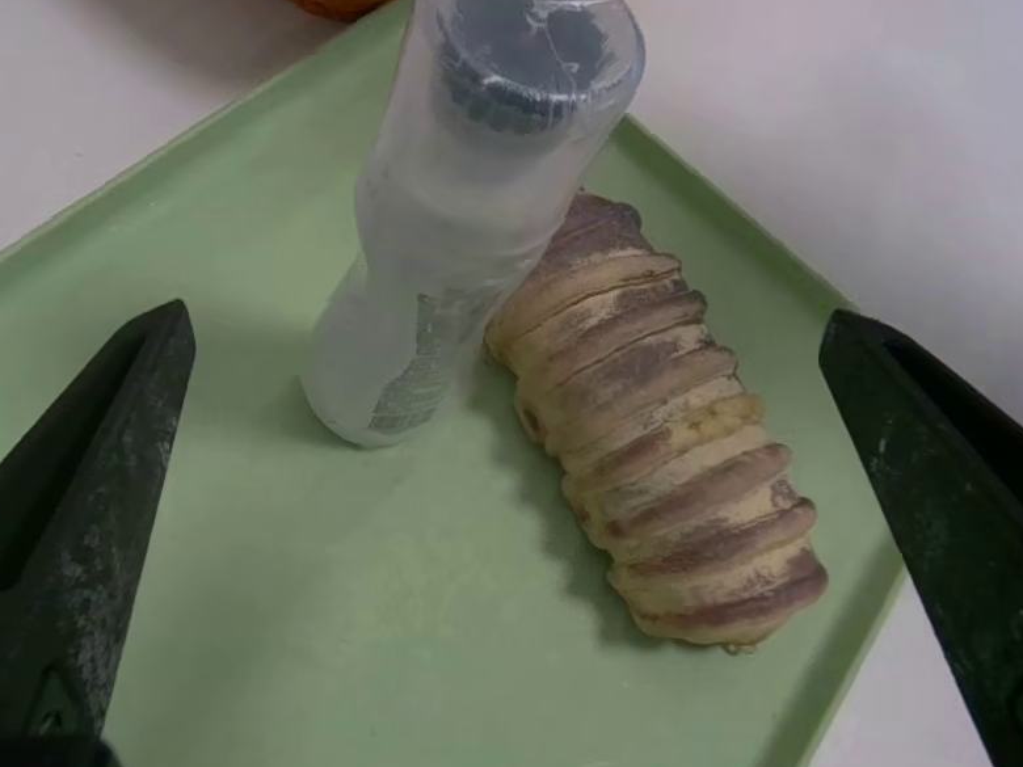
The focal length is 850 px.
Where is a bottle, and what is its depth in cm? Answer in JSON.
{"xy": [453, 224], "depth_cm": 15.2}
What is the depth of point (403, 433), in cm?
25.0
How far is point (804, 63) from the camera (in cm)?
38.3
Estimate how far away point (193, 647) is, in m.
0.222
